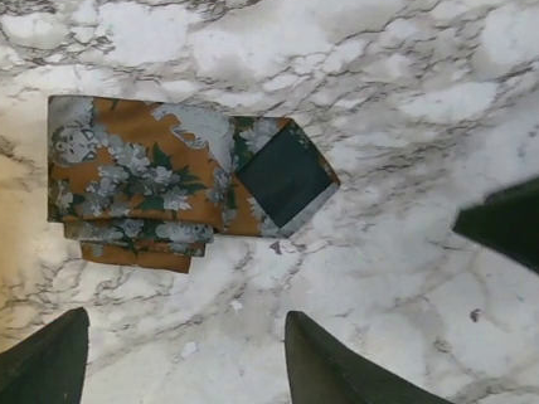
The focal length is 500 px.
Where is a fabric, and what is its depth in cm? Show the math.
Position in the image: (151, 178)
Opposite edges: (182, 271), (196, 107)
Span in pixels = √((196 − 182)² + (271 − 107)²) = 165 px
Physical span ≈ 9.0 cm
Distance = focal length × physical span ÷ span in pixels = 500 × 9.0 ÷ 165 = 27.3 cm
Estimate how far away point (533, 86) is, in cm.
35.3
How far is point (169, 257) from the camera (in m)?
0.28
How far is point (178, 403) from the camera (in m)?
0.32
